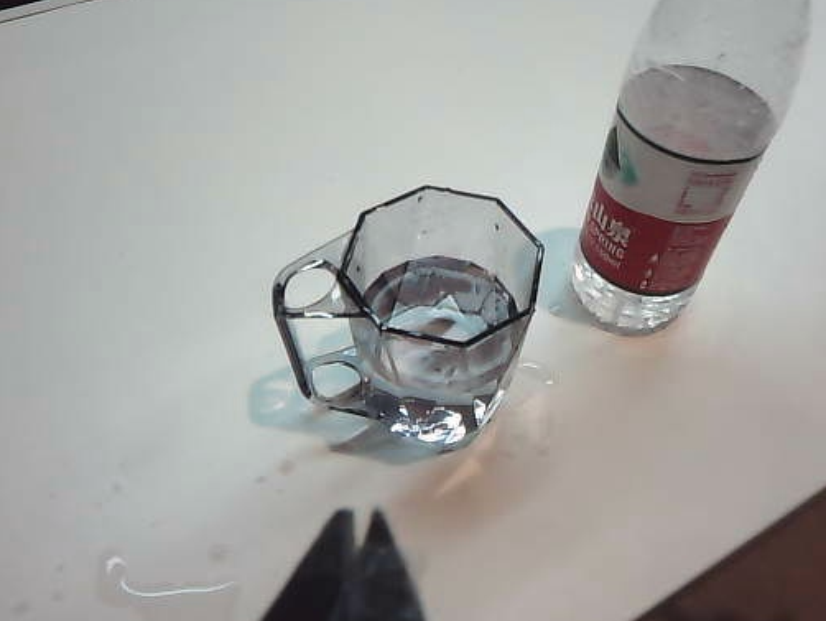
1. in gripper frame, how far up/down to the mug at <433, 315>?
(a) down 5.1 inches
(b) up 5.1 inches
a
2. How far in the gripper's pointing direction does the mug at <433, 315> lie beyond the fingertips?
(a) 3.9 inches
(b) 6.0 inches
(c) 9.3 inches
c
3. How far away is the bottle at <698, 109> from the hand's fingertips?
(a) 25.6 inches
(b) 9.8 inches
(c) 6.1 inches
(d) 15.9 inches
b
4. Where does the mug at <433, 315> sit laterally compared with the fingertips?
right 0.3 inches
